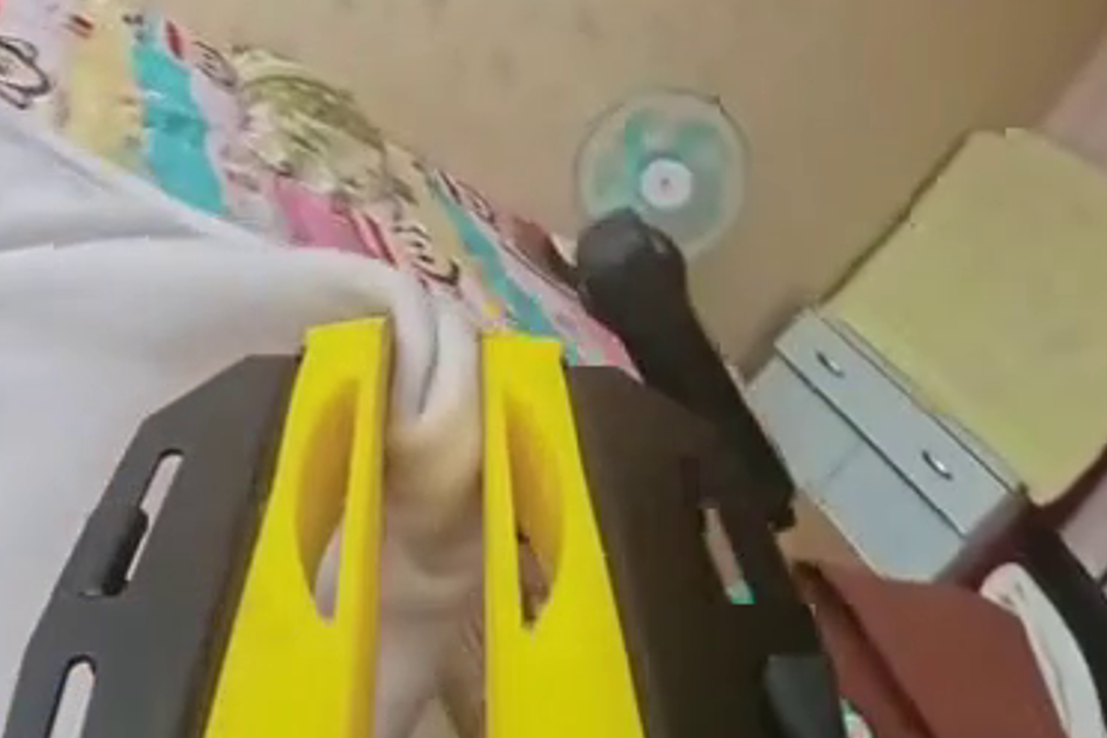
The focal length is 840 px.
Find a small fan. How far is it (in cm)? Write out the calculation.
Pixel: (662, 171)
Endpoints: (587, 138), (741, 192)
Size in pixels = √((741 - 587)² + (192 - 138)²) = 163 px
True size ≈ 37.2 cm
Depth = focal length · true size / size in pixels = 840 · 37.2 / 163 = 191.7 cm
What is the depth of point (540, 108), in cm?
197.2
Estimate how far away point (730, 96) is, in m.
2.125
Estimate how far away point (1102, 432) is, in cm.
198.3
